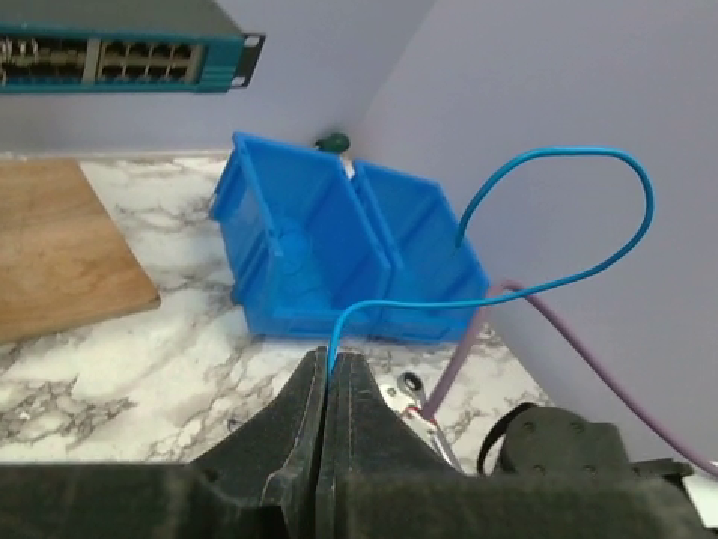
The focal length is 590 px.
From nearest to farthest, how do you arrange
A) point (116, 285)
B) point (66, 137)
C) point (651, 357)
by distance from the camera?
point (116, 285)
point (66, 137)
point (651, 357)

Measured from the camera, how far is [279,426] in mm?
93

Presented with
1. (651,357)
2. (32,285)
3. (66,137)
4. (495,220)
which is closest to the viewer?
(32,285)

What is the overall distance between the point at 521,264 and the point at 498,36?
1.089 feet

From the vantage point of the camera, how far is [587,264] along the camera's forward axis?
0.812m

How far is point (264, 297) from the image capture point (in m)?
0.613

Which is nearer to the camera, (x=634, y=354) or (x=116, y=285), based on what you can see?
(x=116, y=285)

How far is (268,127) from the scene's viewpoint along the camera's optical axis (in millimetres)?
916

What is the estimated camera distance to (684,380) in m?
0.759

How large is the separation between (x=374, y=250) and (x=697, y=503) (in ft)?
1.408

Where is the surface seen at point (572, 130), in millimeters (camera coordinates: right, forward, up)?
(293, 811, 190)

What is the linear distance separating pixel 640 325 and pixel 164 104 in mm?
690

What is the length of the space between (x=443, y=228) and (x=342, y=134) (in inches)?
11.56

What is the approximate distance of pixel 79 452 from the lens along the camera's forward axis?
0.482 metres

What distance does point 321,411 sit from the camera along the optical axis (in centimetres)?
10.2

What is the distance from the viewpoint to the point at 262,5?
73.5 cm

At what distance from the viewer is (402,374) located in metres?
0.736

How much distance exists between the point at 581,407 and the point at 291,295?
46.3cm

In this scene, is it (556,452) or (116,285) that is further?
(116,285)

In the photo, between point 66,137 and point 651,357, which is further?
point 651,357

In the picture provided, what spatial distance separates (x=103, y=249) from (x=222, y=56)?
319mm

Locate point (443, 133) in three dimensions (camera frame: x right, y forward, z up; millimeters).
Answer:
(134, 945, 216)

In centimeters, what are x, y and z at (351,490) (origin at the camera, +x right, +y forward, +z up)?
(0.0, 3.2, -1.2)
